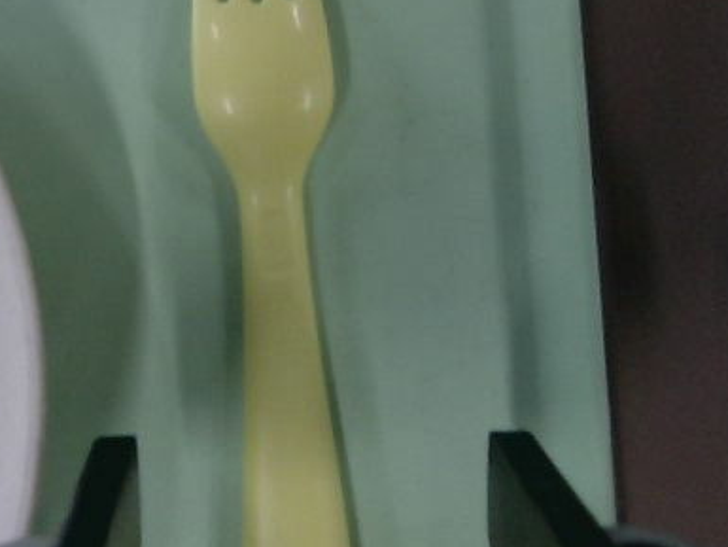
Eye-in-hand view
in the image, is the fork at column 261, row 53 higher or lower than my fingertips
Higher.
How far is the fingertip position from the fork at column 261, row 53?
7.9 cm.
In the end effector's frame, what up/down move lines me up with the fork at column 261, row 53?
Up: 7.7 cm.
